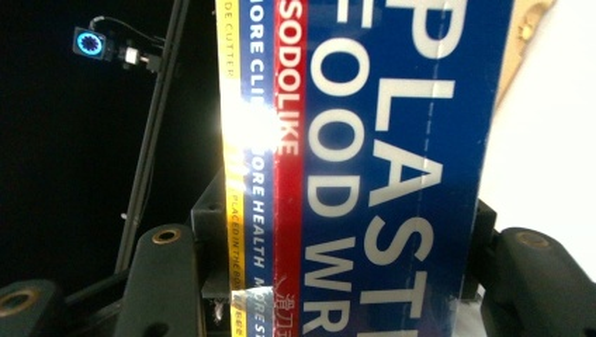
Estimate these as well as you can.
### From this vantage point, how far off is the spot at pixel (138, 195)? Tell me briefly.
Close to 104 centimetres.

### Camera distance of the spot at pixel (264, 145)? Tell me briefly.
The depth is 6 centimetres.

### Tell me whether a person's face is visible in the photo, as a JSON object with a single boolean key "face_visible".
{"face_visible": false}

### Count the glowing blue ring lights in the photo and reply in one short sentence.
There is one glowing blue ring light.

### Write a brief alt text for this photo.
Plastic food wrap box between black gripper jaws

